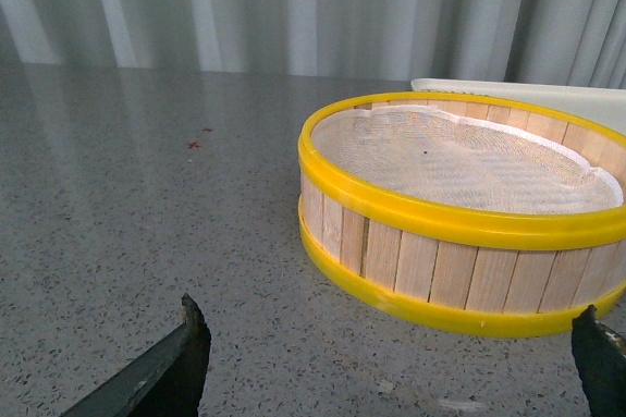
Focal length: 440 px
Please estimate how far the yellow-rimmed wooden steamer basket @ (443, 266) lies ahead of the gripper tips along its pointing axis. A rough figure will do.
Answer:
It's 9 cm.
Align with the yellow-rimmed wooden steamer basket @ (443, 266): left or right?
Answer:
Right, no doubt.
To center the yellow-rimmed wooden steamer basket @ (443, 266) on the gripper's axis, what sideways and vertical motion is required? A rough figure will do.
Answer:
The gripper should go 3 cm to the right and 4 cm down.
